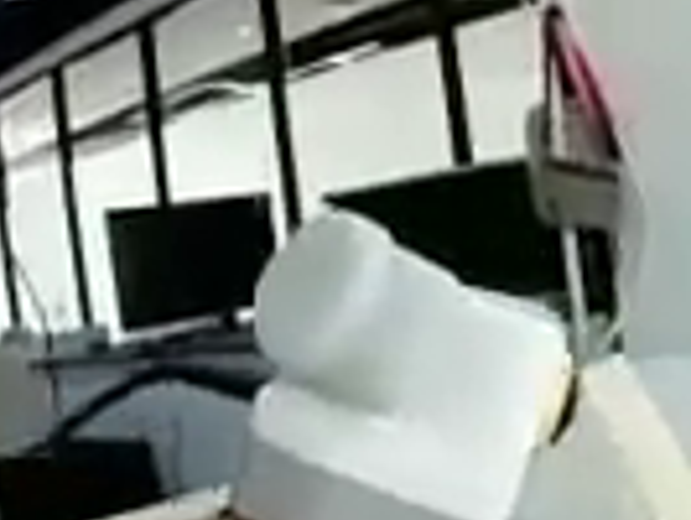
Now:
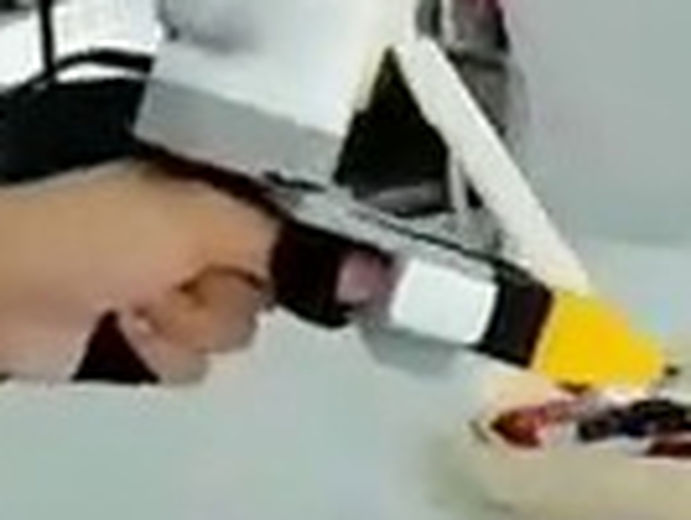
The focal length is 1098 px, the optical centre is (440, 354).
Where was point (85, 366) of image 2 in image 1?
moved
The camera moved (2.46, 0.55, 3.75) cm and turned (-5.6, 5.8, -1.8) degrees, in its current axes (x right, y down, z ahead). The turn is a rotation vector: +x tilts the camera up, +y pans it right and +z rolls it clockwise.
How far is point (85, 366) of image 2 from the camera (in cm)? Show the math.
Match in image 1: it moved, so can't triangulate
Depth: about 32.8 cm
